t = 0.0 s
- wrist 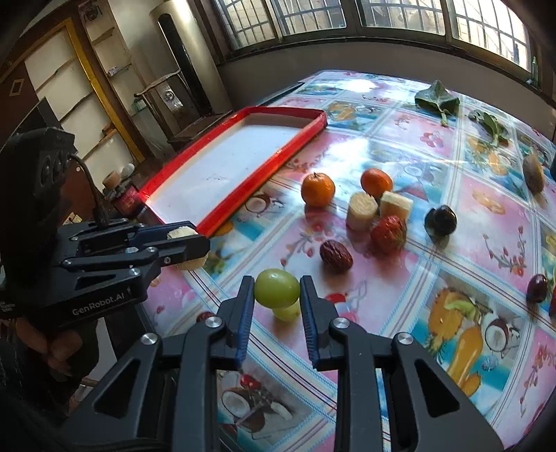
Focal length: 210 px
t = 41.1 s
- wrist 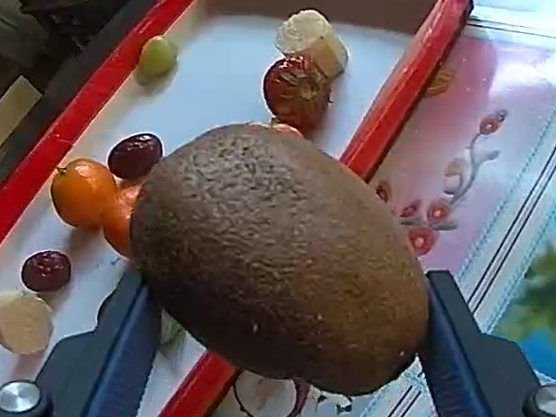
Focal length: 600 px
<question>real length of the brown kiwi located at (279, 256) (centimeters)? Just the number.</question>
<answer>6.1</answer>
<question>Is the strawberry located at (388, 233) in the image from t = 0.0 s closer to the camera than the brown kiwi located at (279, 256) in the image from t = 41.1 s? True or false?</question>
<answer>False</answer>
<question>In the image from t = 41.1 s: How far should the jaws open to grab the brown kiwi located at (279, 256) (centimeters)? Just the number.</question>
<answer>4.3</answer>
